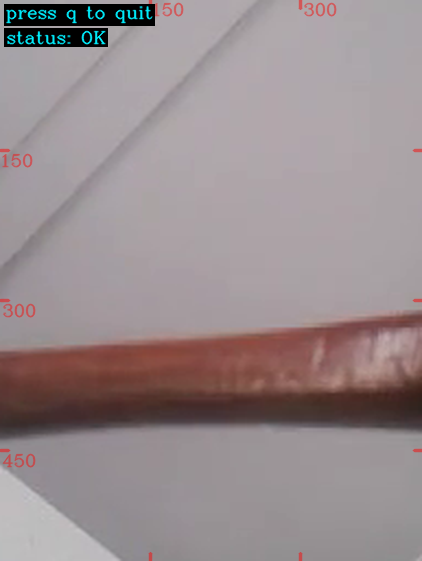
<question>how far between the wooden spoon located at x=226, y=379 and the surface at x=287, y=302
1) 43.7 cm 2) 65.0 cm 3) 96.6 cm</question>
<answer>3</answer>
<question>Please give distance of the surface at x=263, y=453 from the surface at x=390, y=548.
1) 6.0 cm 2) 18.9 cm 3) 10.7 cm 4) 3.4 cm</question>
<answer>2</answer>
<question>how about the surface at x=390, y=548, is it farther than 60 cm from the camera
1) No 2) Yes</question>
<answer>2</answer>
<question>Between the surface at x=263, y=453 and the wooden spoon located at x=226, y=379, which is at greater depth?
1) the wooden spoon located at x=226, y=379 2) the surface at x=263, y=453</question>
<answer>2</answer>
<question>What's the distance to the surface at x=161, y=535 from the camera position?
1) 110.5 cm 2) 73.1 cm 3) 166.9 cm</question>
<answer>1</answer>
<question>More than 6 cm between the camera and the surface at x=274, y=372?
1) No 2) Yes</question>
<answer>2</answer>
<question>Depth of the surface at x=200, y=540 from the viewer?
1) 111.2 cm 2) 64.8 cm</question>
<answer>1</answer>
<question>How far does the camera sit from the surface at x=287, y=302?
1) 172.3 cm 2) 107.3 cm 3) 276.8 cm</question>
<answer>2</answer>
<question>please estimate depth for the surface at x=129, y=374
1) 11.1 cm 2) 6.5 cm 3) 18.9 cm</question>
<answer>1</answer>
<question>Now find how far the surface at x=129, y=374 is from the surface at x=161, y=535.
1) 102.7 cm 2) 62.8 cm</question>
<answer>1</answer>
